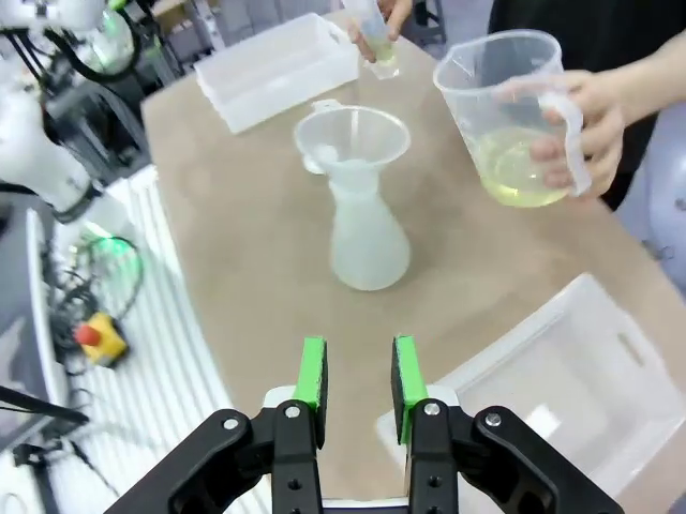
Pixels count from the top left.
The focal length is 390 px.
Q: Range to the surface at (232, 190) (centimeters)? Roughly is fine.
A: 61
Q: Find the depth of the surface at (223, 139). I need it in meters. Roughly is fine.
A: 0.68
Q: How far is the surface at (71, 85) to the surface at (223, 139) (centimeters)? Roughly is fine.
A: 133
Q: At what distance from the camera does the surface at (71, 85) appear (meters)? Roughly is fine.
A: 1.32
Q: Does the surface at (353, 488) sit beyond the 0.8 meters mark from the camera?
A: no
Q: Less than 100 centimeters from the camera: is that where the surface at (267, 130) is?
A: yes
